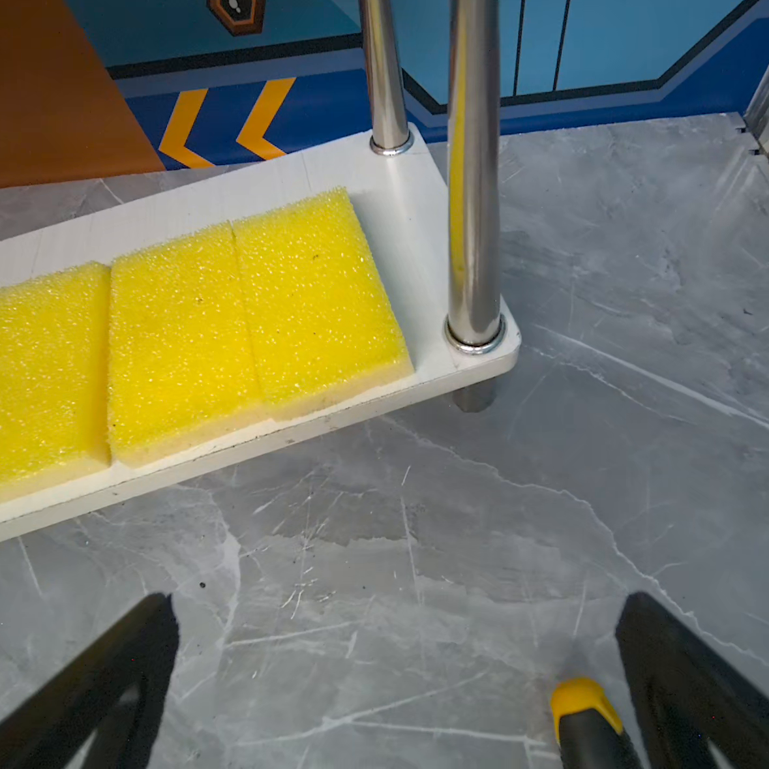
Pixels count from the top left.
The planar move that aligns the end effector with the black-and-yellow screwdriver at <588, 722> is 2.9 inches right and 4.2 inches down.
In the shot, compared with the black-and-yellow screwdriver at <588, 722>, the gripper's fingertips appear higher.
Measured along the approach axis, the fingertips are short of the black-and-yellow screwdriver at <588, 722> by 1.3 inches.
